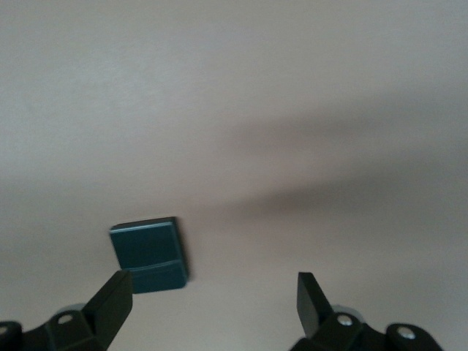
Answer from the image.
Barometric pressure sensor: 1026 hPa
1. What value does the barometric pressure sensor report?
1026 hPa.
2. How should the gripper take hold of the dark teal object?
Gently, by its opposite sides.
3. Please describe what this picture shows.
A small, dark teal, box-like object rests on a plain pale surface near the left of two black gripper fingers, with soft shadows falling across the surface.
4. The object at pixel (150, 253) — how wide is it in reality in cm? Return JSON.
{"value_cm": 7.3}
